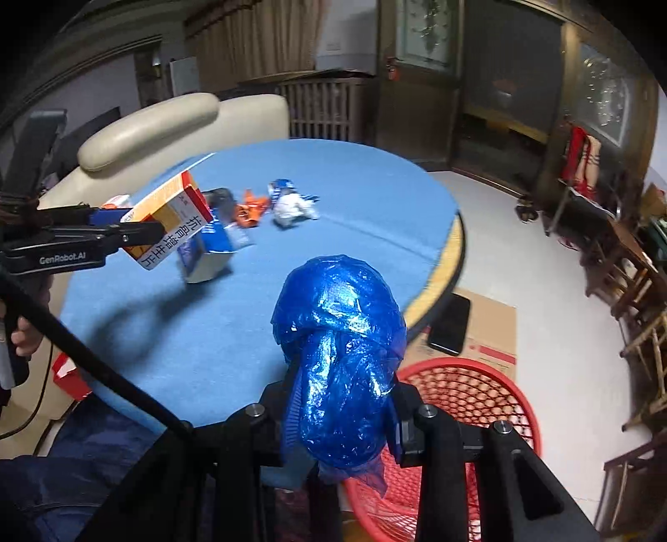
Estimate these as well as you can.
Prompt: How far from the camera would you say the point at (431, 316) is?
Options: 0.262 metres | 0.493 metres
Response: 0.262 metres

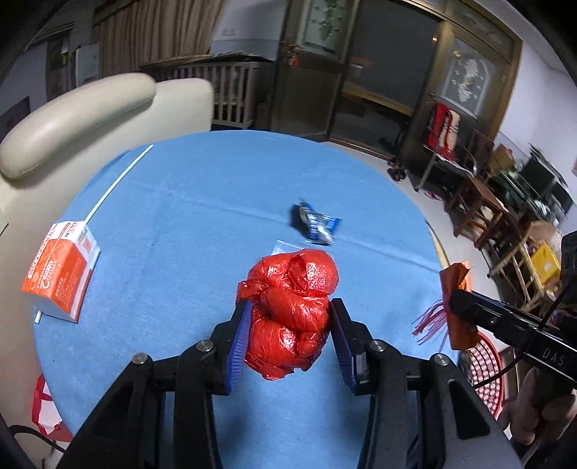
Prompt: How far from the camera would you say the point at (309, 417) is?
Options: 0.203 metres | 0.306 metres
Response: 0.203 metres

